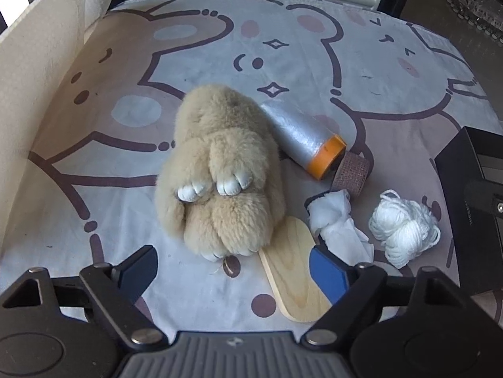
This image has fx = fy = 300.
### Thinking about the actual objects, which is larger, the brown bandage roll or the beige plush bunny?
beige plush bunny

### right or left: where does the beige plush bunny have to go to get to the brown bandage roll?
right

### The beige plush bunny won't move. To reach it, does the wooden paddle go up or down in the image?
up

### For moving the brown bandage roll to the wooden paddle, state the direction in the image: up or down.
down

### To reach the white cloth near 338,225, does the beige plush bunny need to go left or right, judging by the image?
right

